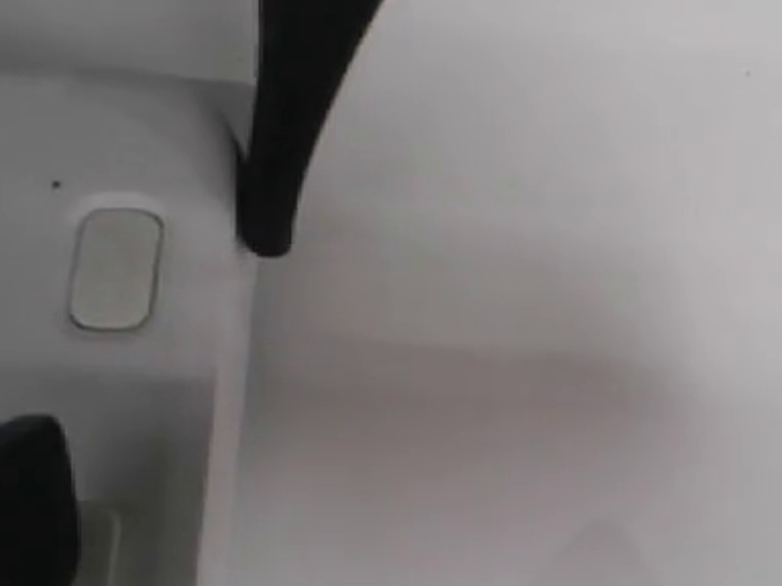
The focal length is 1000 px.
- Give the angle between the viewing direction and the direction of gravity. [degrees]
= 15
